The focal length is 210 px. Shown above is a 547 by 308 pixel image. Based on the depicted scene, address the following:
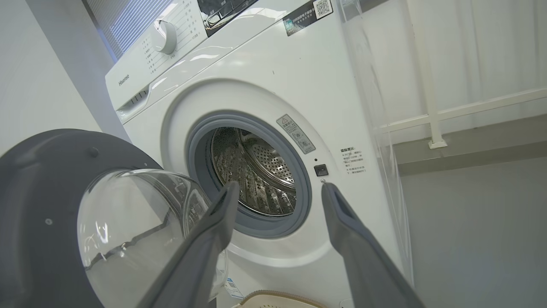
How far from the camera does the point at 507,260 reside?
513 millimetres

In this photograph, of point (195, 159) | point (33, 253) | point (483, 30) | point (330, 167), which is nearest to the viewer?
point (33, 253)

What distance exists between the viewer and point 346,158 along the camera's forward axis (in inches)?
12.91

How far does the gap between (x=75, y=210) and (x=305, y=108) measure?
0.318 meters

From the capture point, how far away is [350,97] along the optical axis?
0.934 feet

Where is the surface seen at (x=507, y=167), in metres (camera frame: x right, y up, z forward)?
(0.920, -0.066, 0.798)

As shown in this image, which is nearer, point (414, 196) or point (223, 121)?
point (223, 121)

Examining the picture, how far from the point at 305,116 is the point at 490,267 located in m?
0.650

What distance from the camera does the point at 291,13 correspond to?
0.882ft

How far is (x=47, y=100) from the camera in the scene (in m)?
1.345

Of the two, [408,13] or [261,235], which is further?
[408,13]

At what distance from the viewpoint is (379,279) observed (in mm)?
60

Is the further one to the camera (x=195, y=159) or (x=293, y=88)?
(x=195, y=159)

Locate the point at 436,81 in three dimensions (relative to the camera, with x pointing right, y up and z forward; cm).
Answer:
(73.7, 31.3, 94.5)

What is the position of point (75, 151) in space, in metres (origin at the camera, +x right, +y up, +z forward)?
(-0.260, -0.001, 0.278)

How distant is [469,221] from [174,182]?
0.870 m

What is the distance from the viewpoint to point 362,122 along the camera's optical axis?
293 millimetres

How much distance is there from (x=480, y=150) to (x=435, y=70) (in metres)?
0.386

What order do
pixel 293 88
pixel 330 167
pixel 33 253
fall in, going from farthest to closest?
pixel 330 167, pixel 293 88, pixel 33 253

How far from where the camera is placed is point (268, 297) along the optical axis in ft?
1.902

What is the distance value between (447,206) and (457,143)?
38.8 centimetres

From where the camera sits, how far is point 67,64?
140.6cm

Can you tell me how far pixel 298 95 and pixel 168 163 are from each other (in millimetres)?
404
